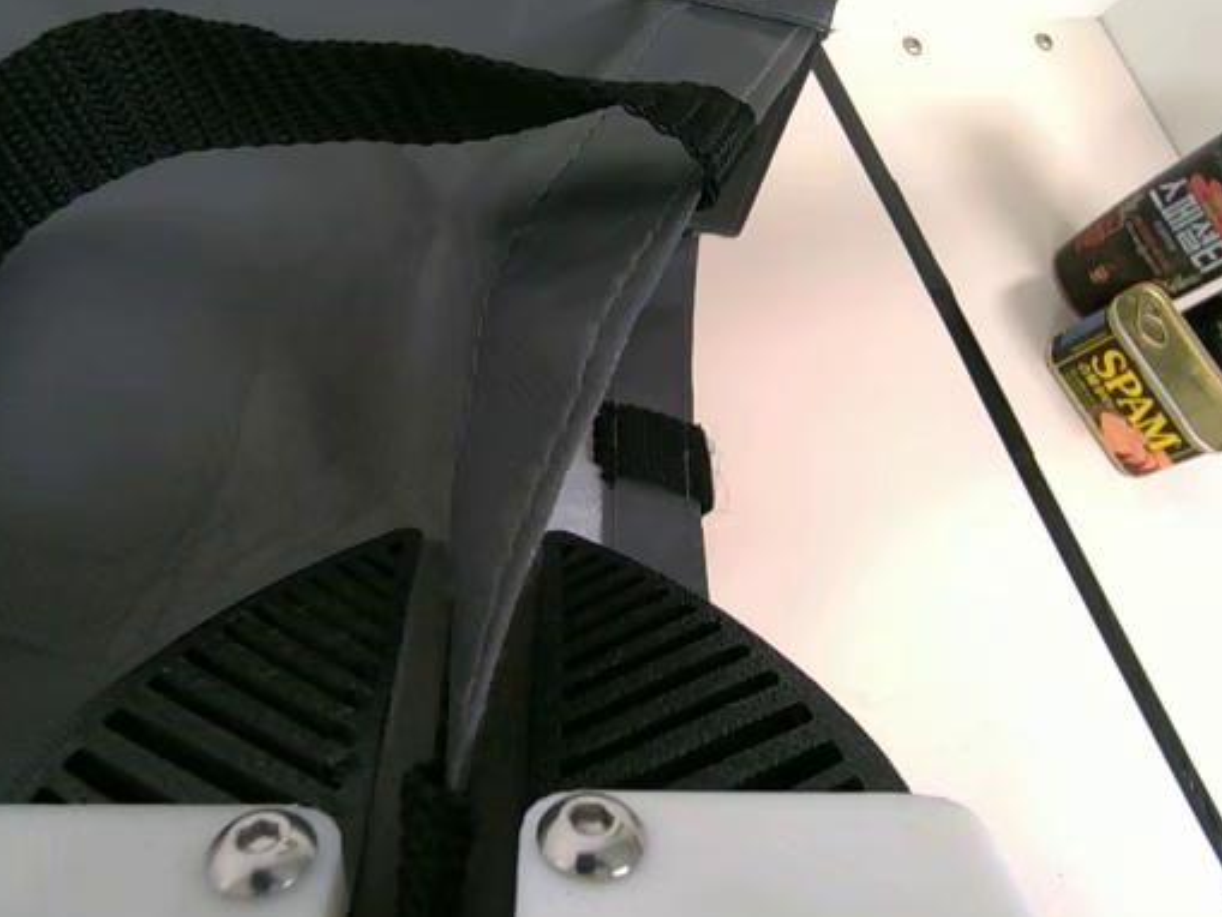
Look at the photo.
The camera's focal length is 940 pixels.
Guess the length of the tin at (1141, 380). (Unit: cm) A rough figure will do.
9 centimetres

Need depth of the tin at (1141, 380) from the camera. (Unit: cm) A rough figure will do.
49 centimetres

